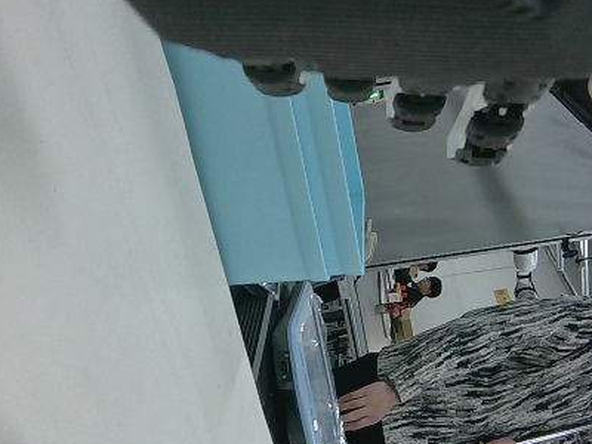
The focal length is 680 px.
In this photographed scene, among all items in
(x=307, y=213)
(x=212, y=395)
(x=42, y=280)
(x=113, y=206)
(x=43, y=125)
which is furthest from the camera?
(x=307, y=213)

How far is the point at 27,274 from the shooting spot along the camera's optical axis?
299 mm

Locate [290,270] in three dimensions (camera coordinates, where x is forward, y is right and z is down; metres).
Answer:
(0.621, -0.004, 0.044)

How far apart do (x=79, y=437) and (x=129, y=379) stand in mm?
65

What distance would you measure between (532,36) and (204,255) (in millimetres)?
506

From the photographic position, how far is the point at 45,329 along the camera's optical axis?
305mm

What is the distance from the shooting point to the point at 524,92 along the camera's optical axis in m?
0.204

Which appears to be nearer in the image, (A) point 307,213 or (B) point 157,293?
(B) point 157,293

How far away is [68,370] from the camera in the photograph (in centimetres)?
32.0

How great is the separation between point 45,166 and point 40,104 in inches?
1.20

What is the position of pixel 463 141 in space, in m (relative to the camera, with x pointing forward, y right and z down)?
(0.260, 0.064, -0.031)

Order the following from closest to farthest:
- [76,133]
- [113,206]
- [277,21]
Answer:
[277,21]
[76,133]
[113,206]

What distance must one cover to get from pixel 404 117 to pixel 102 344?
8.60 inches

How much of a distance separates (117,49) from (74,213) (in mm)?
136

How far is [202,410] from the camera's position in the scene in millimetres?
510

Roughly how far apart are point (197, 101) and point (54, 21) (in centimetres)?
21.5

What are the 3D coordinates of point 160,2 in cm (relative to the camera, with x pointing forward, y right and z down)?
(9.5, -1.8, -3.0)

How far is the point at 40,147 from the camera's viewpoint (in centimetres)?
32.9

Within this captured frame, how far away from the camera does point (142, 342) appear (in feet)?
1.350

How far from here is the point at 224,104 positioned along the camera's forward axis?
571mm

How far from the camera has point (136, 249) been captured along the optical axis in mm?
423

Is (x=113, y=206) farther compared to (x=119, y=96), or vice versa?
(x=119, y=96)

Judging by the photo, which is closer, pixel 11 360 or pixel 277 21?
pixel 277 21
